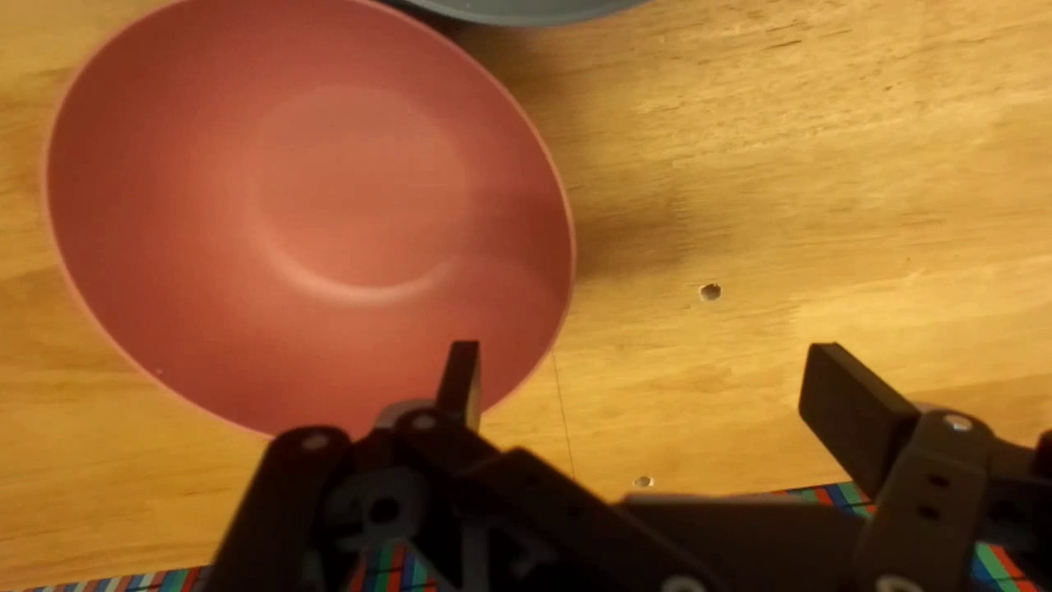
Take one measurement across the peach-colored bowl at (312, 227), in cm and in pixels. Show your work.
Actual span: about 16.0 cm
Edge pixels: (49, 217), (569, 217)
Span in the image = 569 - 49 = 520 px
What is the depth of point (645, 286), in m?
0.289
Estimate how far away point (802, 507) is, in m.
0.095
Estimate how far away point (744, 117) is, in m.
0.246
